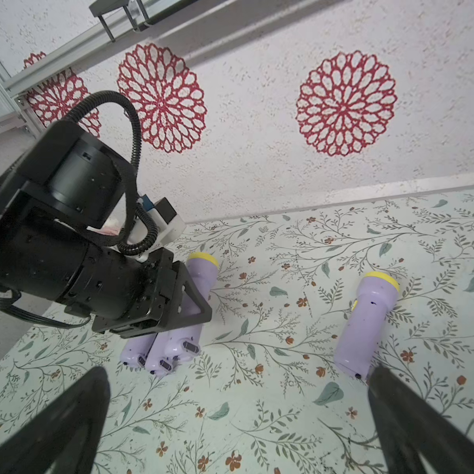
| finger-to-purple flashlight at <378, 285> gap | 11.5 inches |
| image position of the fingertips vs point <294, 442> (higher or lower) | higher |
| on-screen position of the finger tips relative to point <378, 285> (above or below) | below |
